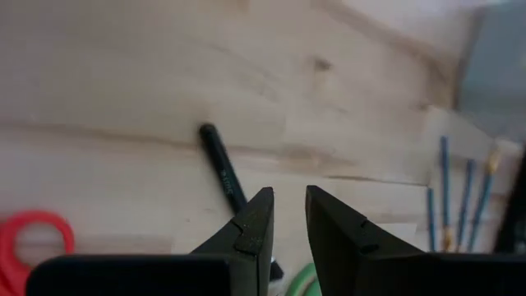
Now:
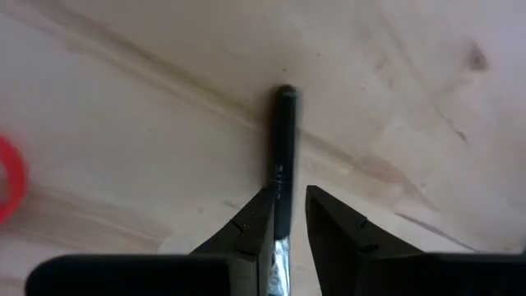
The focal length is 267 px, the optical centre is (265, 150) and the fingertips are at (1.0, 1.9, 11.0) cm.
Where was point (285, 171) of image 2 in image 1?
[228, 174]
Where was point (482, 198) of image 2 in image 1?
[382, 145]
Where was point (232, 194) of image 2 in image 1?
[204, 202]
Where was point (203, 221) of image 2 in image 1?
[193, 227]
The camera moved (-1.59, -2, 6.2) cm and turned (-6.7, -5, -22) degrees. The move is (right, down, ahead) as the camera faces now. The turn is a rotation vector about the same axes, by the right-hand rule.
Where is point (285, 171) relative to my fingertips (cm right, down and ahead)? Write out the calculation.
Same point in image 1: (228, 174)
Lens distortion: small
With the camera's turn undone = (228, 174) rotated by (6.7, 5, 22) degrees = (251, 132)
Disparity in y = 132 − 171 = -39 px
Pixels from centre = 132 − 150 = -18 px
Depth = (focal length × move down − pixels from centre × move ahead) / disparity = (267 × (-2) − (-18) × 6.2) / (-39) = (-534 − (-111.6)) / (-39) = -422.4 / (-39) = 10.8 cm
Right of the camera = (x − centre x) × depth / focal length = (285 − 265) × 10.8 / 267 = 0.8 cm
Down from the camera = (y − centre y) × depth / focal length = (171 − 150) × 10.8 / 267 = 0.8 cm
From the fingertips = (right, down, depth) − fingertips = (0.8, 0.8, 10.8) − (1.0, 1.9, 11.0) = (-0.2, -1.1, -0.2) cm
Would the fingertips close on that exact spot? maybe
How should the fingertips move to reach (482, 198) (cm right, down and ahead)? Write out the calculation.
Same point in image 1: (382, 145)
Lens distortion: small
With the camera's turn undone = (382, 145) rotated by (6.7, 5, 22) degrees = (409, 164)
Disparity in x = 409 − 482 = -73 px
Pixels from centre = 409 − 265 = 144 px
Depth = (focal length × move right − pixels from centre × move ahead) / disparity = (267 × (-1.59) − 144 × 6.2) / (-73) = (-424.53 − 892.8) / (-73) = -1317.33 / (-73) = 18.0 cm
Right of the camera ≈ 14.8 cm
Down from the camera ≈ 3.3 cm
From the fingertips = (right, down, depth) − fingertips = (14.8, 3.3, 18.0) − (1.0, 1.9, 11.0) = (13.8, 1.4, 7.0) cm
Would the fingertips close on that exact spot? no
